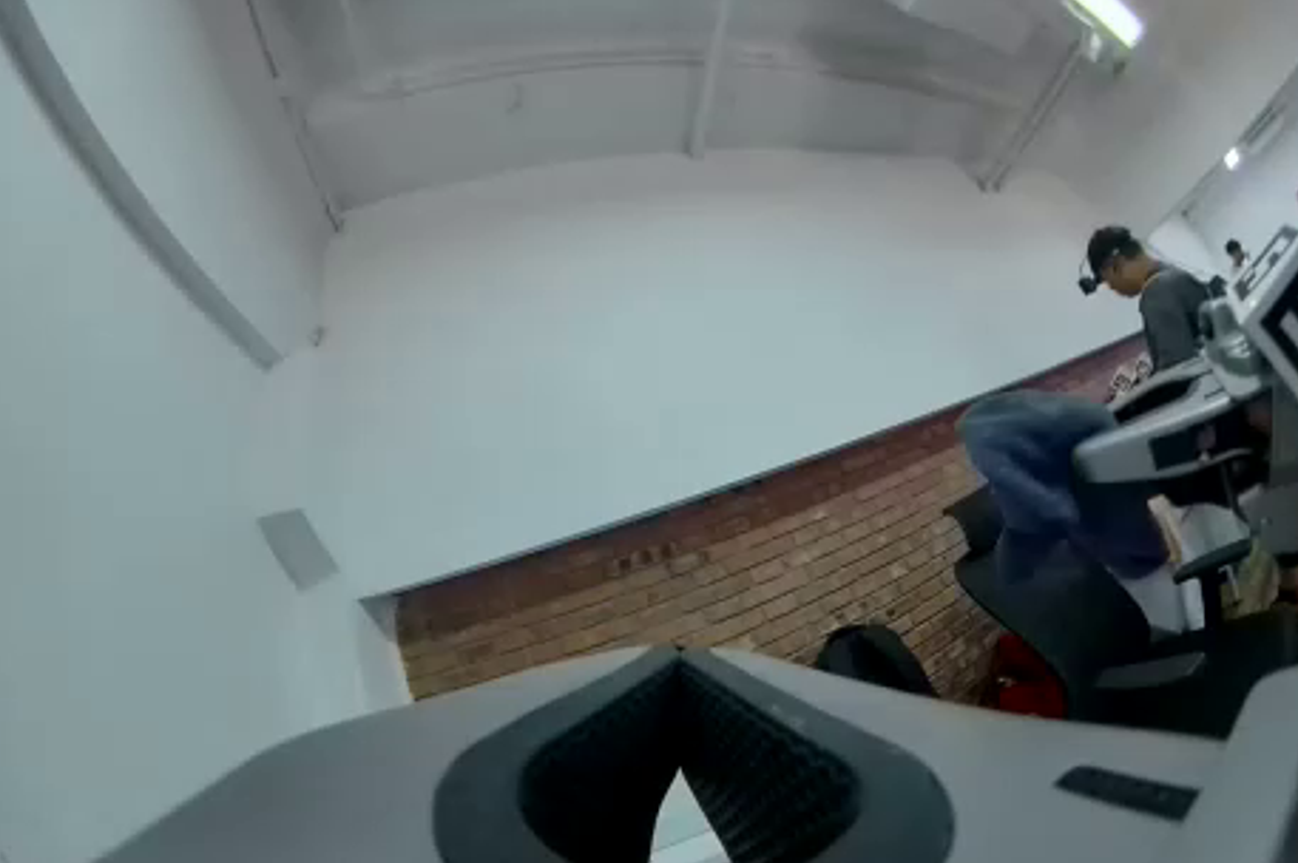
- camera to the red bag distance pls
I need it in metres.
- 1.077 meters, roughly.
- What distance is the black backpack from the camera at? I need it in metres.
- The black backpack sits about 0.999 meters away.
